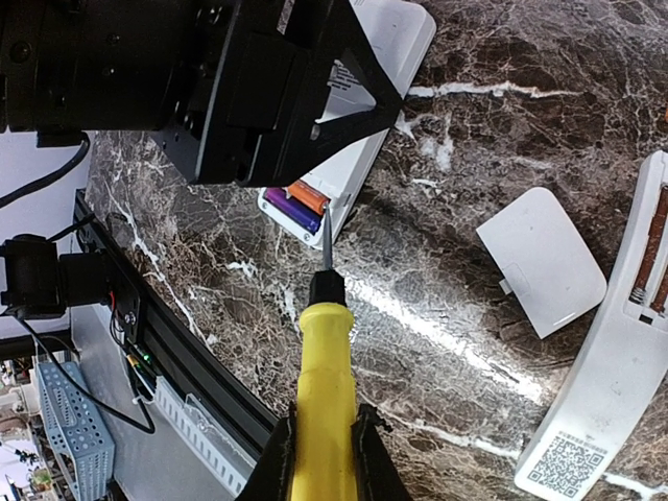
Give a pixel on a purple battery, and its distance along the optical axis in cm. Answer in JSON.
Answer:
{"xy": [291, 210], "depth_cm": 18.8}

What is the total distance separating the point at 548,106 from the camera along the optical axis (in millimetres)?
124

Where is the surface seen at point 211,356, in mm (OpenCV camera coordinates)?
(-91, 84, 269)

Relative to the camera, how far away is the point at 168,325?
30.7 cm

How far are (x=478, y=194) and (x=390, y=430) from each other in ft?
0.422

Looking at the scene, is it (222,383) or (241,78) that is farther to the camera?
(222,383)

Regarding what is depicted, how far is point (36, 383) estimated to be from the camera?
0.880m

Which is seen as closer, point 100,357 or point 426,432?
point 426,432

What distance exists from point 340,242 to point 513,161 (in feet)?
0.319

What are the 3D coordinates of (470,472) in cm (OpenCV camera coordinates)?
(7.6, 11.4, 15.0)

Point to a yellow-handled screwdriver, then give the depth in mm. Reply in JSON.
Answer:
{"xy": [326, 386], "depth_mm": 93}

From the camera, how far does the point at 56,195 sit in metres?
0.470

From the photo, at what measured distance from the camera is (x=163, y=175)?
0.990 feet

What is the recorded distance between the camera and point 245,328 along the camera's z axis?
242 mm

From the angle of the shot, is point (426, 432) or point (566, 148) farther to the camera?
point (426, 432)

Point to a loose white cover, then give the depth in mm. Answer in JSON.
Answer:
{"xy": [541, 273], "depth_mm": 123}

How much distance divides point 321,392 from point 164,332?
27.3cm

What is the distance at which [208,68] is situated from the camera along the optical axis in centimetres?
8.6

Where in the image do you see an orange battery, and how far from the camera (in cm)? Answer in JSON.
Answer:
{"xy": [308, 195], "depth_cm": 18.1}

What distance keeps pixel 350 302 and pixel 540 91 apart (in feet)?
0.463

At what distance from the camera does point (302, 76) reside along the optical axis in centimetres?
9.4
